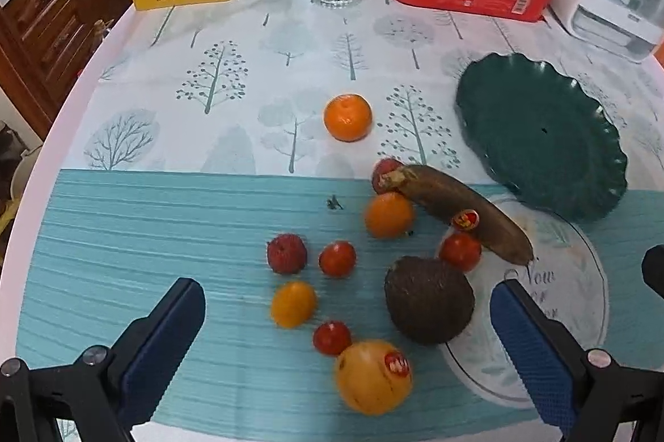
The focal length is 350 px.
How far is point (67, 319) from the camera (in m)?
0.227
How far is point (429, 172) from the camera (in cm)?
27.7
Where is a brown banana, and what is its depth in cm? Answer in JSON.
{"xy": [464, 212], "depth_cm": 27.6}
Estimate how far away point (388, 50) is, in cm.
42.2
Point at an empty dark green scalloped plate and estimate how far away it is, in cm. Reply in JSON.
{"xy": [538, 135], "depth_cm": 35.9}
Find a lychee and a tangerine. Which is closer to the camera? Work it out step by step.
Lychee: pixel (286, 253), depth ≈ 25.6 cm
Tangerine: pixel (347, 117), depth ≈ 31.9 cm
Depths: 25.6 < 31.9
Closer to the camera: lychee
